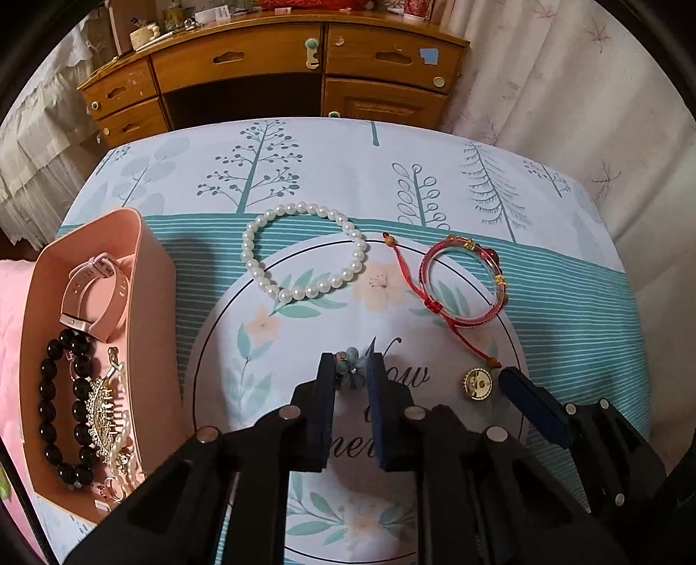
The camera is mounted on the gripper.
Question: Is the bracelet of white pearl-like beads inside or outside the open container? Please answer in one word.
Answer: Outside

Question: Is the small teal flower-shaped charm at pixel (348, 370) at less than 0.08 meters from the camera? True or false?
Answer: False.

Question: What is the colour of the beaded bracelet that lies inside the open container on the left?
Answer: Black

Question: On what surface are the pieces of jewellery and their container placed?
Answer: They are placed on a table covered with a cloth printed with plants, stripes and lettering.

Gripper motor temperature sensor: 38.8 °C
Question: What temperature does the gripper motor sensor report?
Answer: The gripper motor sensor reports a temperature of 38.8 °C.

